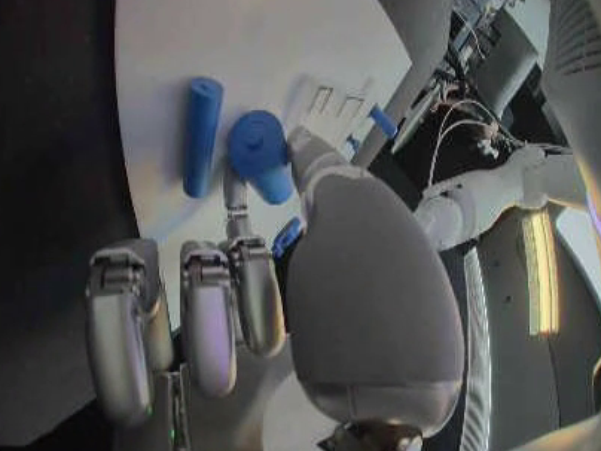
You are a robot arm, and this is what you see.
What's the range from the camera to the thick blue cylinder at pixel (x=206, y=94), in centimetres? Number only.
6.6
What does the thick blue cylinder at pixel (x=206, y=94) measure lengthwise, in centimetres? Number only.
4.8
